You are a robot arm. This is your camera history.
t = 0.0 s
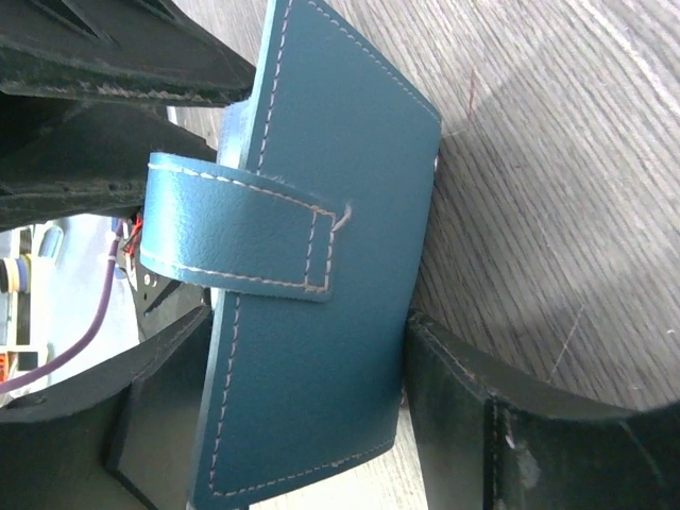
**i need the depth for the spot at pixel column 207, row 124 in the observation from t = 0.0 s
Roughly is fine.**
301 millimetres

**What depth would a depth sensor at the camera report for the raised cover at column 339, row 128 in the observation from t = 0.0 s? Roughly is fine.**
106 millimetres

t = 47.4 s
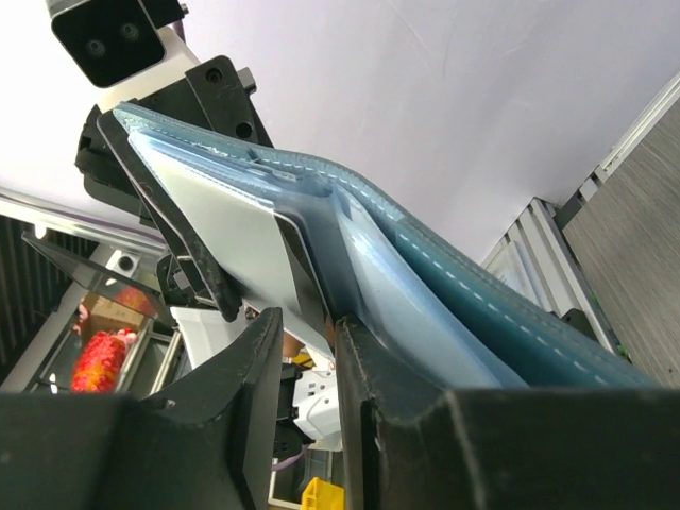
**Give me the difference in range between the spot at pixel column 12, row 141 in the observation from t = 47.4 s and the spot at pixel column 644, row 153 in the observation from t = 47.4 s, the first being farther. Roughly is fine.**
131 millimetres

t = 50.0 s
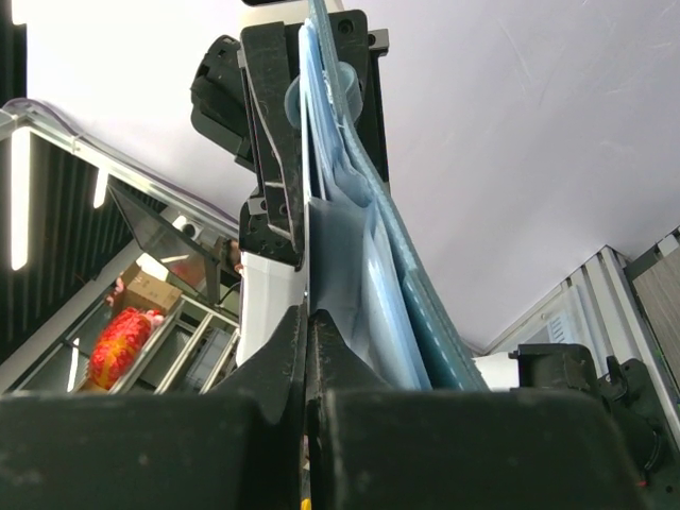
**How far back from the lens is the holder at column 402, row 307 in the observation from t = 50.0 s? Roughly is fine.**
119 millimetres

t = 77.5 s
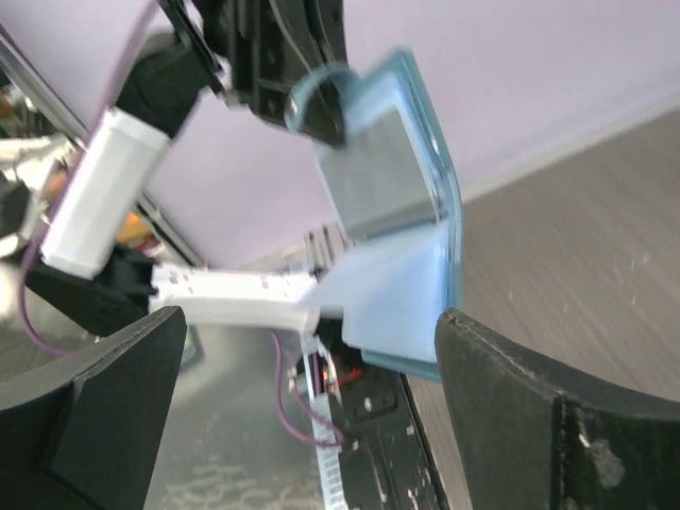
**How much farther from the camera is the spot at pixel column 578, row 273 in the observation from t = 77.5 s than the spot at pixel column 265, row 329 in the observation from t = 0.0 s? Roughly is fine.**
514 millimetres

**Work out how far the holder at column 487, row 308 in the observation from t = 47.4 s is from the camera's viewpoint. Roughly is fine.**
102 millimetres

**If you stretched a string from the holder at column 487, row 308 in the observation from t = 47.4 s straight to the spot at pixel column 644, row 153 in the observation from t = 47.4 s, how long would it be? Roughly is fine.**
530 millimetres

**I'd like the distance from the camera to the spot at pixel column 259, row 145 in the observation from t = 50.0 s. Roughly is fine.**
234 millimetres

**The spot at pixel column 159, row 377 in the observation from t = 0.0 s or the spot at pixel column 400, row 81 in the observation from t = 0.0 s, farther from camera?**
the spot at pixel column 400, row 81 in the observation from t = 0.0 s

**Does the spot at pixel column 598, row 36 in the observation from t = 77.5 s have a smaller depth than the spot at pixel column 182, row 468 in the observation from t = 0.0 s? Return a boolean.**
false

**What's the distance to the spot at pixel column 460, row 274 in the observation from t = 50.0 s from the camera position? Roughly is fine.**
773 millimetres

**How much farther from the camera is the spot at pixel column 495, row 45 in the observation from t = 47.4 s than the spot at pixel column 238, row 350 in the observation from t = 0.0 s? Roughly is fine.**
470 millimetres

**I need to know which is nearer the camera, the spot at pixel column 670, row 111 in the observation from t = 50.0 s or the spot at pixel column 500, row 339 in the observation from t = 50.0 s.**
the spot at pixel column 670, row 111 in the observation from t = 50.0 s

